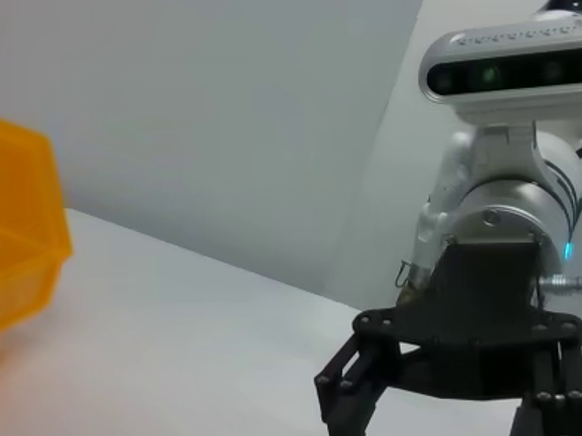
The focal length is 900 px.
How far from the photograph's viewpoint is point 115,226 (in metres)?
0.831

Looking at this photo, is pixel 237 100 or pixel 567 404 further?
pixel 237 100

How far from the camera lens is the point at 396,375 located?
0.470 meters

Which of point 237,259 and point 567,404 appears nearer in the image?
point 567,404

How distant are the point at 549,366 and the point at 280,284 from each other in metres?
0.421

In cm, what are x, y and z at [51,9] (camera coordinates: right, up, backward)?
(-22.8, 19.9, -85.0)

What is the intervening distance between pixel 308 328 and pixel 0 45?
0.411m

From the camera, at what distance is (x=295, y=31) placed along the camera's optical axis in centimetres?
83.5

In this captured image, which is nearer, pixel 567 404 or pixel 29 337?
pixel 567 404

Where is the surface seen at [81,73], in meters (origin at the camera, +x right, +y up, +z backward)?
(-0.201, 0.139, -0.858)

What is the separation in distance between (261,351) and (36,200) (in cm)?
20.6

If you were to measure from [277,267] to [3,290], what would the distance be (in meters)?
0.440

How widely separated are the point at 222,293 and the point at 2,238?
254 millimetres

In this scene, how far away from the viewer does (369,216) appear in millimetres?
2603

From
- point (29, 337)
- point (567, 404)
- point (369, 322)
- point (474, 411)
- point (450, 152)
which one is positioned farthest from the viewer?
point (450, 152)

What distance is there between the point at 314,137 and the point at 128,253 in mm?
211

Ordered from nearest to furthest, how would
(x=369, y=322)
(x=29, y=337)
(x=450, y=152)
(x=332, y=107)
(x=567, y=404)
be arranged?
(x=567, y=404), (x=369, y=322), (x=29, y=337), (x=332, y=107), (x=450, y=152)

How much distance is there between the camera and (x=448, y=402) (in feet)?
2.193

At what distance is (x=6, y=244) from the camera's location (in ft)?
1.700

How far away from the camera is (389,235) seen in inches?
102.06

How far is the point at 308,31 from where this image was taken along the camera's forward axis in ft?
2.736

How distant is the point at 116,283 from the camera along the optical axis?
0.682 m

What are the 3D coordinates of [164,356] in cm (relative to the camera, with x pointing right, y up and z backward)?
(-8.1, -8.8, -57.7)
